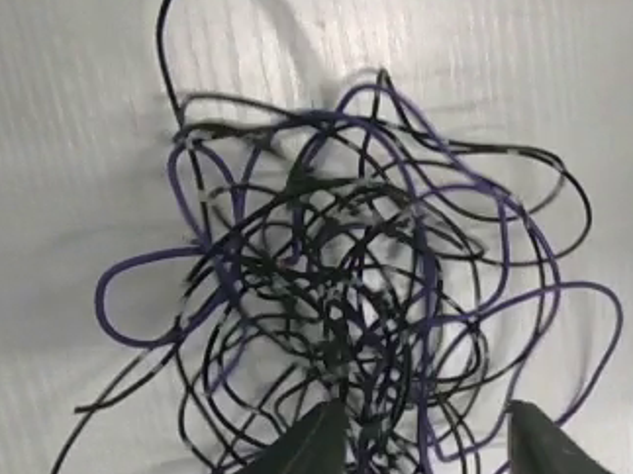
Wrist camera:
**What's the length of the vector from the wad seen at (351,300) to the spot at pixel (218,408), in inches? A rough figure will do.**
A string stretched from the wad seen at (351,300) to the spot at pixel (218,408) would measure 2 in.

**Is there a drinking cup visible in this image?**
No, there is no cup visible.

**Check whether the distance from the camera to the spot at pixel (218,408) is below 4 in. (yes/no)**
No.

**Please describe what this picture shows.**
The picture shows a tangled heap of thin black and purple cords or wires on a pale surface, with dark, blurred gripper tips at the bottom edge.

